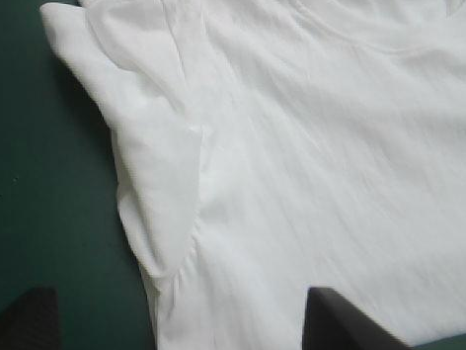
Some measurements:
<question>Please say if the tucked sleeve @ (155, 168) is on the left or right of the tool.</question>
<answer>That's left.</answer>
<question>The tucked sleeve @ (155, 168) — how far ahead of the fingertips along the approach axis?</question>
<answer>Estimated 17.5 cm.</answer>
